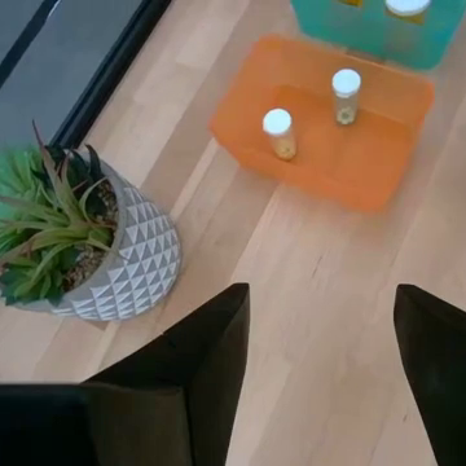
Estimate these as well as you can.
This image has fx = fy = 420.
Question: Left or right: which way does the teal bin located at [361, 27] travel to reach the round white cap located at [277, 117] in this shot?
Answer: left

Question: Straight-line from the fingertips, is the potted plant further than 50 cm away?
Answer: Nope.

Question: Would a robot that picked up the teal bin located at [361, 27] and carried it to the potted plant need to move it farther from the camera or closer to the camera?
Answer: closer

